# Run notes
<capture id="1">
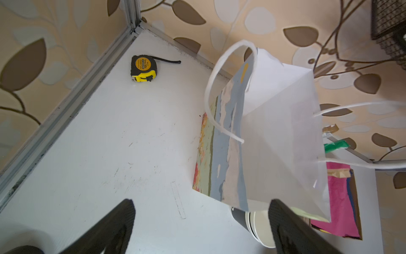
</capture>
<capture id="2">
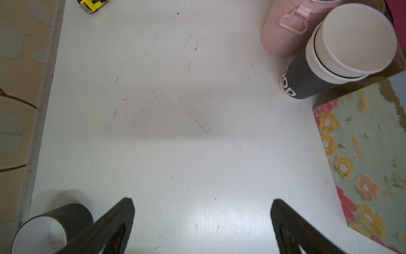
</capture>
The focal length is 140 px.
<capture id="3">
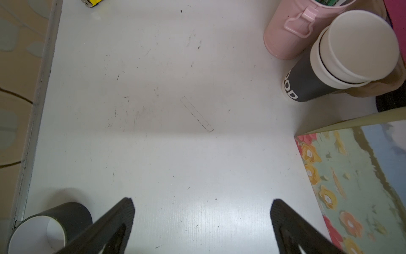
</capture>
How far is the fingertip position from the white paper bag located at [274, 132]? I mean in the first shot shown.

That's about 24.7 centimetres.

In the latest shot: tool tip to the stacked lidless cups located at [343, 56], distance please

My estimate: 23.5 centimetres.

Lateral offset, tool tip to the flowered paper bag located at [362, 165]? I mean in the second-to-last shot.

Around 24.0 centimetres right.

